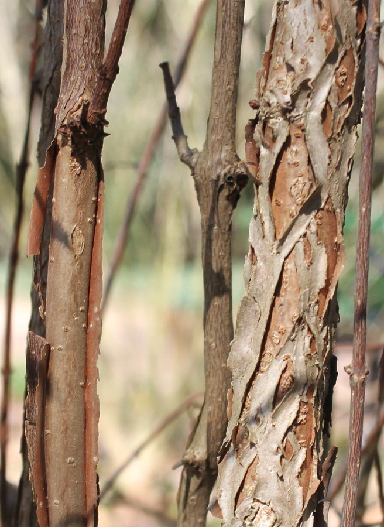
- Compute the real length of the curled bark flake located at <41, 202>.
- Around 42 mm
